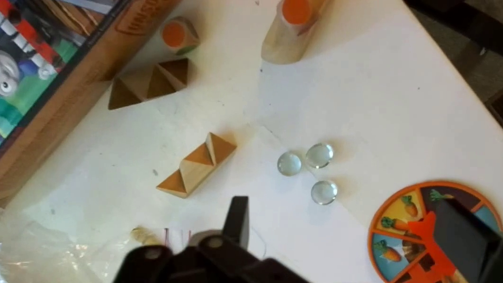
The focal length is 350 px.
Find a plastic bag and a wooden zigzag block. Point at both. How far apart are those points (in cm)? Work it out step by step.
Plastic bag: pixel (48, 274), depth ≈ 25.1 cm
Wooden zigzag block: pixel (202, 161), depth ≈ 25.5 cm
Gap across the image ≈ 13.7 cm
Depth gap = 25.5 - 25.1 = 0.4 cm
Straight-line distance = sqrt(gap across the image^2 + depth gap^2) = sqrt(13.7^2 + 0.4^2) = 13.7 cm
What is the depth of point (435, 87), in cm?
23.6
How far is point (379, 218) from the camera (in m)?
0.262
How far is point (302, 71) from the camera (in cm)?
24.7
